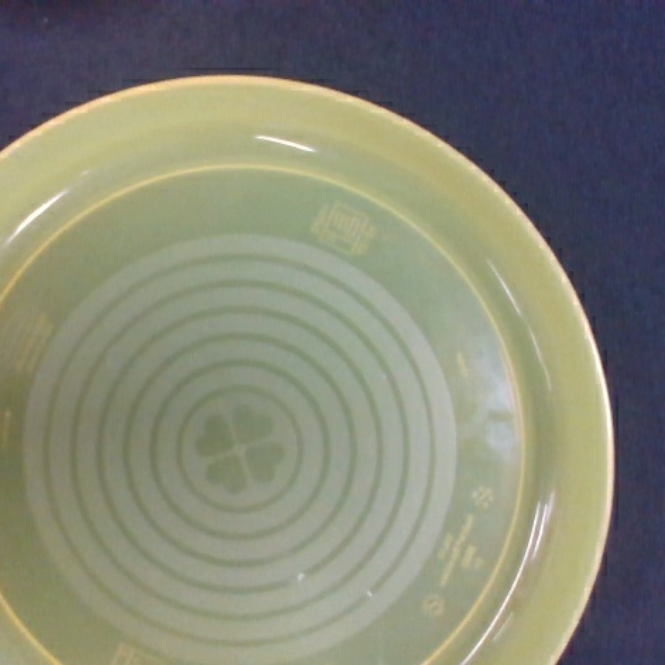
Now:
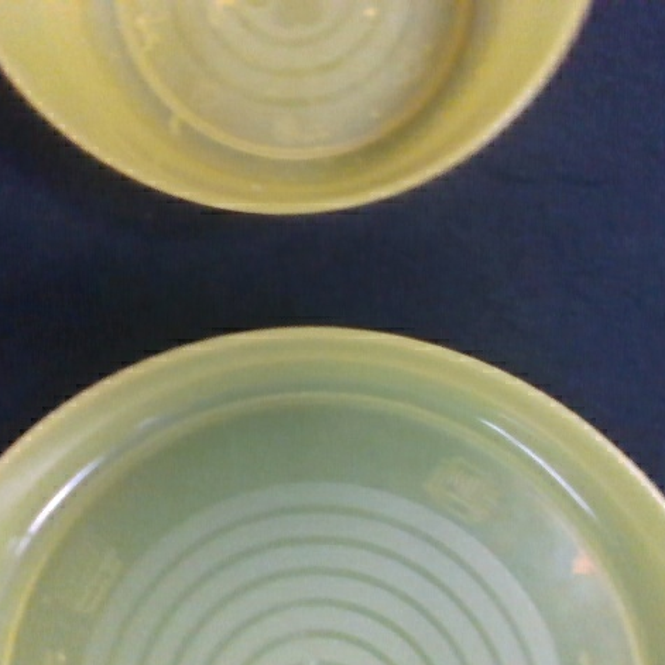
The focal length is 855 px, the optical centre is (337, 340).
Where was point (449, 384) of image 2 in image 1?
[317, 128]
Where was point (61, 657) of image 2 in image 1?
[7, 413]
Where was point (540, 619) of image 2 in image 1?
[419, 330]
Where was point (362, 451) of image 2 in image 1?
[252, 203]
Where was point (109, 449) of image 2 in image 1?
[27, 217]
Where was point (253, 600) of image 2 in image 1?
[171, 343]
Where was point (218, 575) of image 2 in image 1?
[138, 324]
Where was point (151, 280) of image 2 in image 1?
[51, 75]
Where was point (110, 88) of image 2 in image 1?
out of view
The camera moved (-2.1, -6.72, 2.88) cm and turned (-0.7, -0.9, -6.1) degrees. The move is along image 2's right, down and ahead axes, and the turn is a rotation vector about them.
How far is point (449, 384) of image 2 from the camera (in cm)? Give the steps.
In image 1: (317, 128)
Lens distortion: small
Corrected for the turn = (317, 128) rotated by (0.7, 0.9, 6.1) degrees = (354, 117)
Disparity in y = 117 - 384 = -267 px
Pixels from centre = 117 - 340 = -223 px
Depth = (focal length · move down - pixels from centre · move ahead) / disparity = (855 · (-6.72) - (-223) · 2.88) / (-267) = (-5745.6 - (-642.24)) / (-267) = -5103.36 / (-267) = 19.1 cm
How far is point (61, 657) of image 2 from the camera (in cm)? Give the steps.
In image 1: (7, 413)
Lens distortion: small
Corrected for the turn = (7, 413) rotated by (0.7, 0.9, 6.1) degrees = (17, 368)
Disparity in y = 368 - 657 = -289 px
Pixels from centre = 368 - 340 = 28 px
Depth = (focal length · move down - pixels from centre · move ahead) / disparity = (855 · (-6.72) - 28 · 2.88) / (-289) = (-5745.6 - 80.64) / (-289) = -5826.24 / (-289) = 20.2 cm
